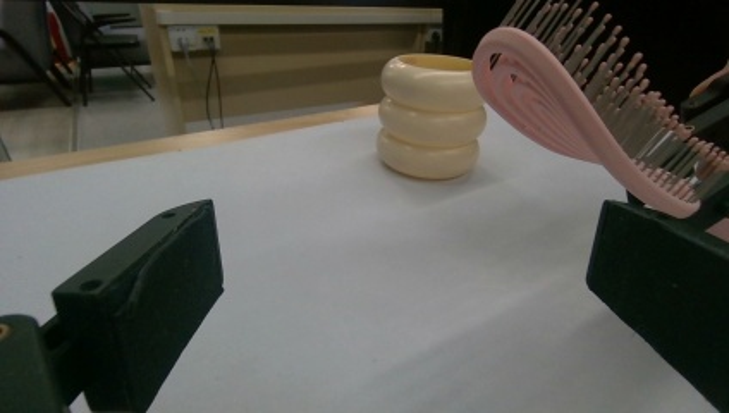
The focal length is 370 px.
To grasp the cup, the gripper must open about 9.8 cm.
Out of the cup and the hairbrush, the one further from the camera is the cup.
